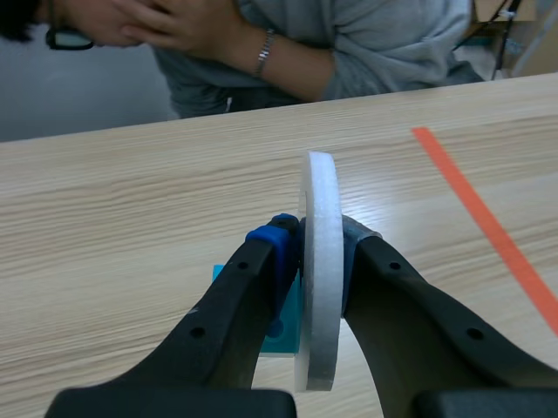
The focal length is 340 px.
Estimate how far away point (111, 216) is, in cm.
27.9
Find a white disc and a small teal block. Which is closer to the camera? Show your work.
White disc: at (320, 202), depth ~ 11.9 cm
Small teal block: at (282, 341), depth ~ 14.4 cm
Depths: 11.9 < 14.4
Closer to the camera: white disc
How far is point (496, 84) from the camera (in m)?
0.42
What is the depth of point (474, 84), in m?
0.41
